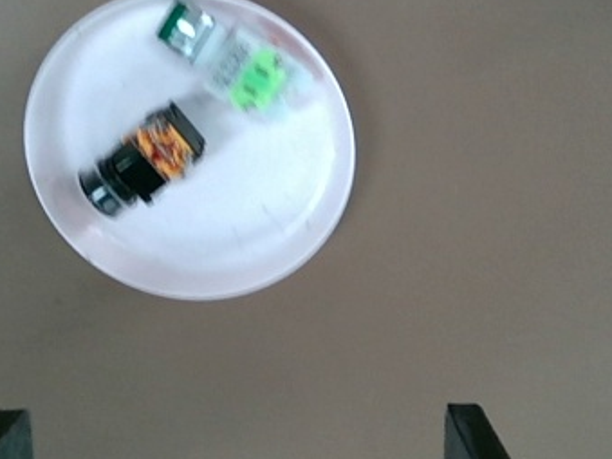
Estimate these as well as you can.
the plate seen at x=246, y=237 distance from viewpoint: 433 mm.
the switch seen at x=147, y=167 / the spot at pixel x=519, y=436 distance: 324 mm.
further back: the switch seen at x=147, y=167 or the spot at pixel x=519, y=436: The spot at pixel x=519, y=436.
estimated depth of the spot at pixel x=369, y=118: 401 mm.
